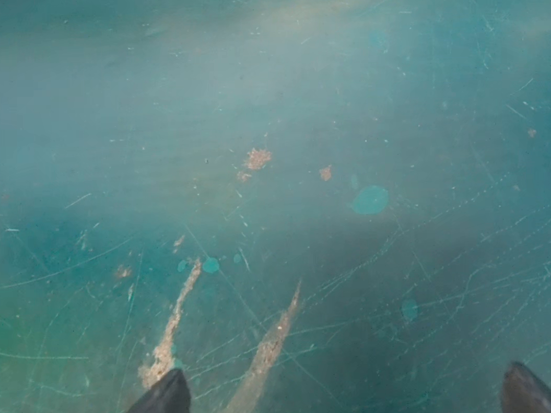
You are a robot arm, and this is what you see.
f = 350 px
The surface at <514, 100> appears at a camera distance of 7.3 inches.
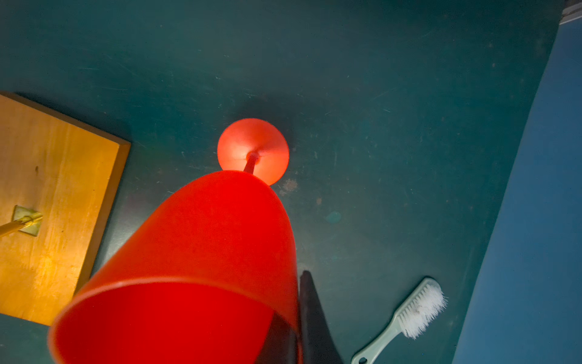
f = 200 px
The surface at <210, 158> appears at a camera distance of 9.2 inches.
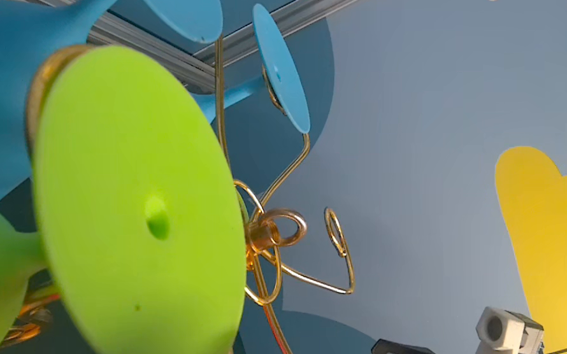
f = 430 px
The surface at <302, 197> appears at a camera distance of 31.6 inches.
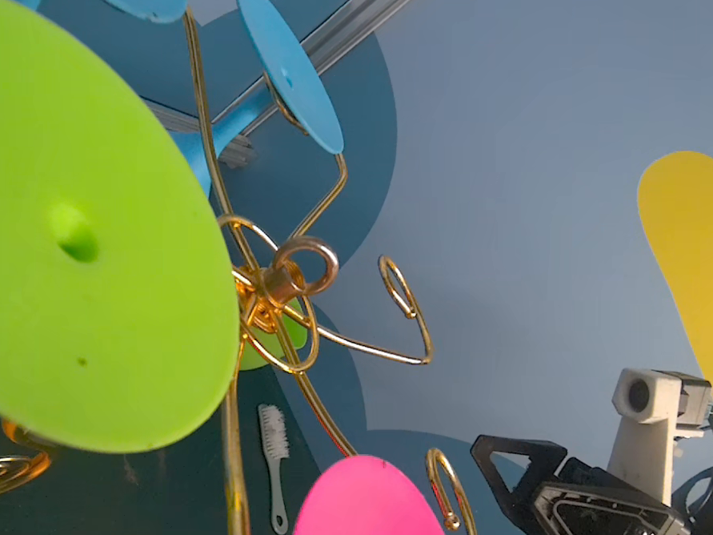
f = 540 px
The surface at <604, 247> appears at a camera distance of 27.6 inches.
